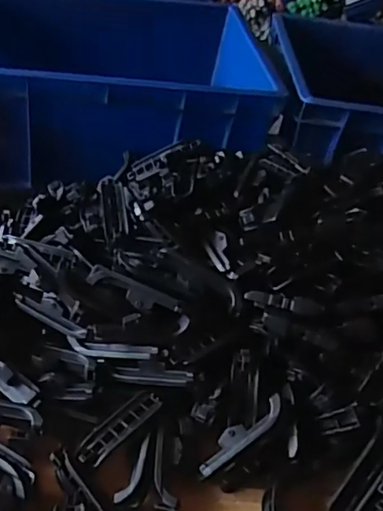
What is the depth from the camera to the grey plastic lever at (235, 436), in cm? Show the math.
Edge pixels: (199, 469), (281, 402)
True size parallel to the image plane ≈ 6.9 cm
Size in pixels = sqrt((281 - 199)^2 + (469 - 402)^2) = 106 px
Focal length ≈ 540 px
Distance = focal length * true size / size in pixels = 540 * 6.9 / 106 = 35.2 cm
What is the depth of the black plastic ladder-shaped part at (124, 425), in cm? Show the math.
Edge pixels: (80, 462), (154, 394)
True size parallel to the image plane ≈ 6.6 cm
Size in pixels = sqrt((154 - 80)^2 + (462 - 394)^2) = 100 px
Distance = focal length * true size / size in pixels = 540 * 6.6 / 100 = 35.6 cm
